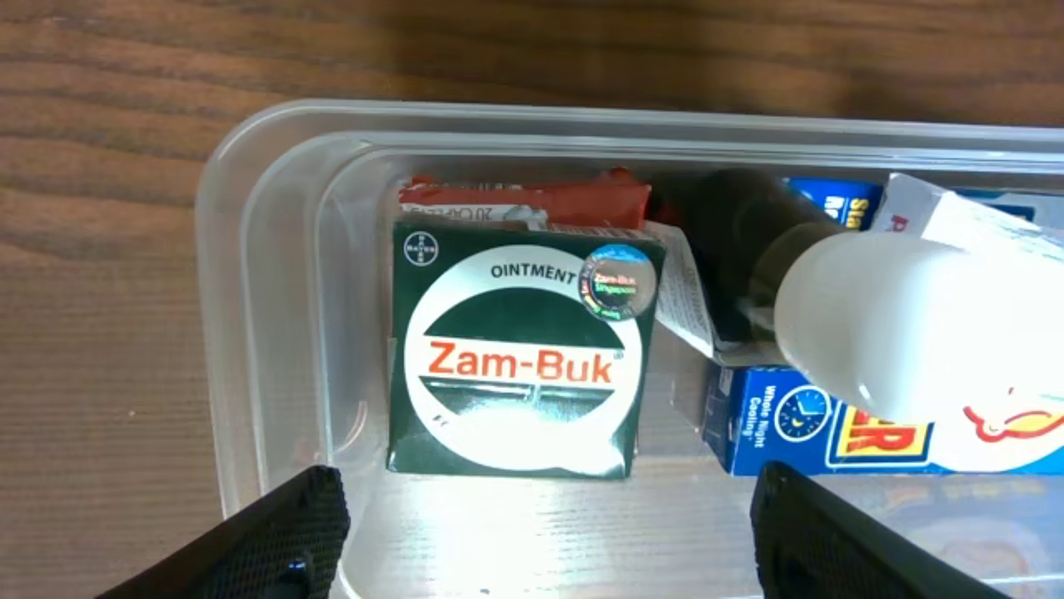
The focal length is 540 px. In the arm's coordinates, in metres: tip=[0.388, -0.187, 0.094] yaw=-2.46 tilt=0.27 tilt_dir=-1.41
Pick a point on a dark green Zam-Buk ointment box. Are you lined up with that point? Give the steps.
Dark green Zam-Buk ointment box: pixel (522, 305)
Spot straight below the gripper: (512, 408)
Offset right in the picture ≈ 0.002 m
Offset up in the picture ≈ 0.025 m
Picture right, in the arm's axes = (cos(yaw), sin(yaw)) = (cos(-2.46), sin(-2.46)) = (-0.777, -0.630)
Picture up, in the arm's axes = (-sin(yaw), cos(yaw)) = (0.630, -0.777)
Move = offset right × picture right + offset up × picture up = 0.002 × (-0.777, -0.630) + 0.025 × (0.630, -0.777) = (0.014, -0.021) m
Target = tip + move = (0.388, -0.187) + (0.014, -0.021) = (0.402, -0.208) m
Length of the move = √(0.014² + (-0.021)²) = 0.025 m
Lined up (within 0.02 m)? 0.025 ≥ 0.02, so no
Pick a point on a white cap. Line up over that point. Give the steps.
White cap: pixel (906, 330)
Spot straight below the gripper: (512, 408)
Offset right in the picture ≈ 0.053 m
Offset up in the picture ≈ 0.033 m
Picture right, in the arm's axes = (cos(yaw), sin(yaw)) = (cos(-2.46), sin(-2.46)) = (-0.777, -0.630)
Picture up, in the arm's axes = (-sin(yaw), cos(yaw)) = (0.630, -0.777)
Move = offset right × picture right + offset up × picture up = 0.053 × (-0.777, -0.630) + 0.033 × (0.630, -0.777) = (-0.020, -0.059) m
Target = tip + move = (0.388, -0.187) + (-0.020, -0.059) = (0.368, -0.246) m
Length of the move = √((-0.020)² + (-0.059)²) = 0.062 m
Lined up to begin with (within 0.02 m)? 0.062 ≥ 0.02, so no
